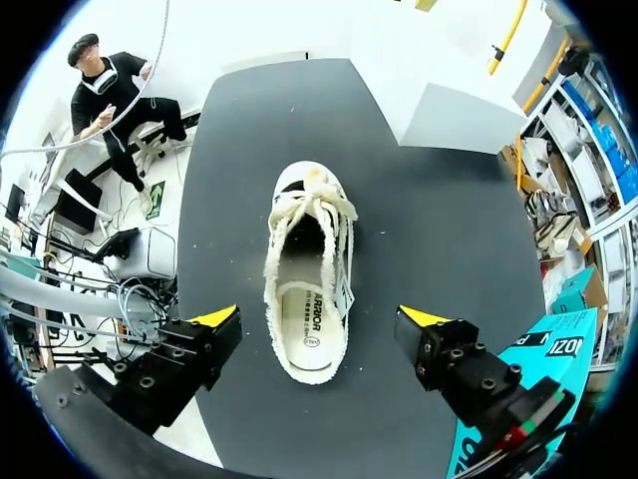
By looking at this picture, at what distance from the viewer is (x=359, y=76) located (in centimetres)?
40.2

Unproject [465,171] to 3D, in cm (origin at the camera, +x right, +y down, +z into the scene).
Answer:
(27.8, -12.6, 31.7)

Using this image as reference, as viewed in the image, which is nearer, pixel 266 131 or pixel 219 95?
pixel 266 131

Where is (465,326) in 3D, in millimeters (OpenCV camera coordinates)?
(62, 38, 68)

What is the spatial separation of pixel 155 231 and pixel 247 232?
82.7 cm

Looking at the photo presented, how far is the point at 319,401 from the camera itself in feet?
0.681

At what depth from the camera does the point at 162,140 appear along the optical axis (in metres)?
1.276

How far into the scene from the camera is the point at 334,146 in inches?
12.68

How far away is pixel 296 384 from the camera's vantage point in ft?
0.706

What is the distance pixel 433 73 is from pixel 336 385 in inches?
17.44

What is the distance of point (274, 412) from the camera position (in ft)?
0.657

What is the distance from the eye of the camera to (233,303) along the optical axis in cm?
24.5

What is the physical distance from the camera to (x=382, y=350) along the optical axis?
0.230 m

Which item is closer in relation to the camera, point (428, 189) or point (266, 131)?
point (428, 189)

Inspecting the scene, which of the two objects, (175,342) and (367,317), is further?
(367,317)

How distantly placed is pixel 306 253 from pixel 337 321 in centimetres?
7.0

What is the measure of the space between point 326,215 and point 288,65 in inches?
19.80
